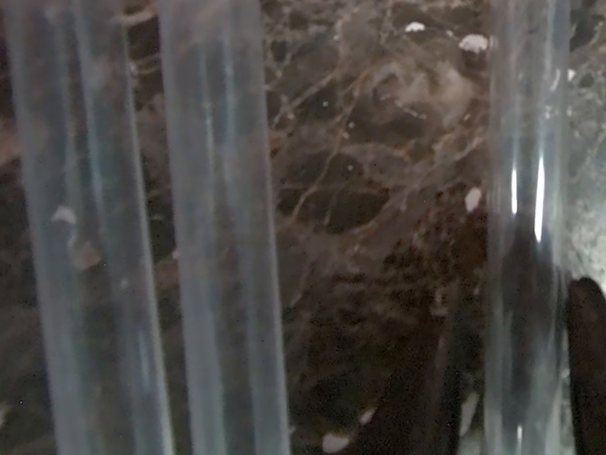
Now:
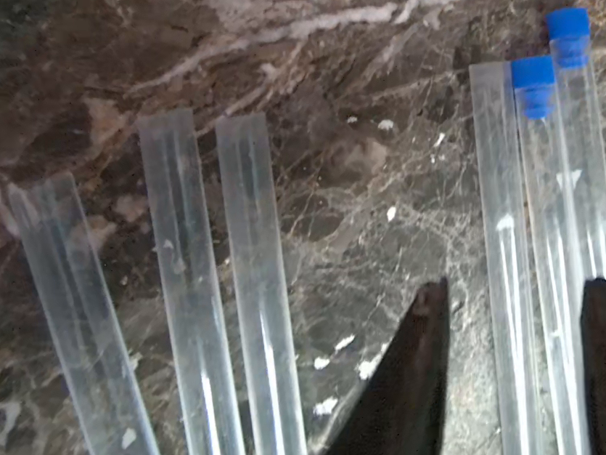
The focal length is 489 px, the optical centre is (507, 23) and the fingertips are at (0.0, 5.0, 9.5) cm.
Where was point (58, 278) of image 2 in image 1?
out of view
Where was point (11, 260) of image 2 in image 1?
out of view
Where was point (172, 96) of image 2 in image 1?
out of view
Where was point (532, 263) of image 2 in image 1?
out of view
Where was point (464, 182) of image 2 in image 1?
[600, 158]
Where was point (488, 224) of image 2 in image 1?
out of view
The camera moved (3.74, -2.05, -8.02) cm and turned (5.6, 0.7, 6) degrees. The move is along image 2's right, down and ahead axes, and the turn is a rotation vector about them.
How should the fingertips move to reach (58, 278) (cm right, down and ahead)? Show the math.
Same point in image 1: out of view, so can't triangulate
Depth by eye ~ 15.7 cm
Right of the camera ~ -14.5 cm
Down from the camera ~ 7.7 cm
Offset = (right, down, depth) - fingertips = (-14.5, 7.7, 15.7) - (0.0, 5.0, 9.5) = (-14.5, 2.7, 6.2) cm
Would closing now pinch that exact spot? no
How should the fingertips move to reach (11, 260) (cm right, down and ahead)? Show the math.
Same point in image 1: out of view, so can't triangulate
Depth by eye ~ 15.7 cm
Right of the camera ~ -16.0 cm
Down from the camera ~ 7.2 cm
Offset = (right, down, depth) - fingertips = (-16.0, 7.2, 15.7) - (0.0, 5.0, 9.5) = (-16.0, 2.2, 6.2) cm
Would closing now pinch that exact spot? no
